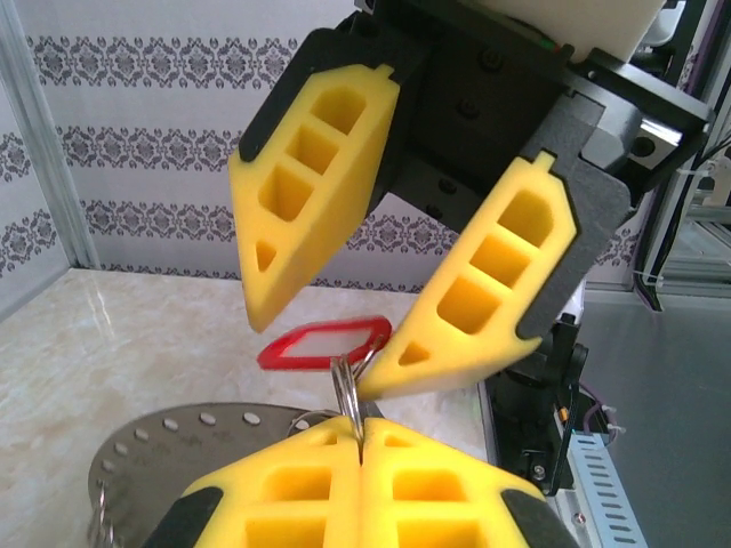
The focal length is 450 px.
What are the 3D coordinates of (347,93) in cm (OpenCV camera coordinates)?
(-0.2, -4.4, 10.6)

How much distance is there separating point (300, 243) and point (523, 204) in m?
0.050

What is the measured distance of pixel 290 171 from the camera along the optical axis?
102 millimetres

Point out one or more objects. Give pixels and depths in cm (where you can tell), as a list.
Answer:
- keyring (347,388)
- bench (103,343): 63.5 cm
- keys (326,340)

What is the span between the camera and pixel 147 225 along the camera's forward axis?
0.835 m

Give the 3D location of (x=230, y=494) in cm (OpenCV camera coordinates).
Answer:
(-1.8, 3.1, 6.3)

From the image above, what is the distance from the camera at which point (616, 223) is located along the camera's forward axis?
0.096m

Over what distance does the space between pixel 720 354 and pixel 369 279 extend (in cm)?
53.5

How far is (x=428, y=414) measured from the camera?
0.523m

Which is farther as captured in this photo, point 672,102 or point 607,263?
point 607,263

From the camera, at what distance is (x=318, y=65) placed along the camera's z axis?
107 millimetres

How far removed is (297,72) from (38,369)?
653mm

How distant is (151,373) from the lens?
582 mm

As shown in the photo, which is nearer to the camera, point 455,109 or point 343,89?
point 343,89

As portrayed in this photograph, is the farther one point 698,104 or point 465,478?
point 698,104

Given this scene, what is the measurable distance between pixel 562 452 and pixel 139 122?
76.7 centimetres

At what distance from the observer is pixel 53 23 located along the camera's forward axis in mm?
673

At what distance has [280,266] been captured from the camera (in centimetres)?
9.9
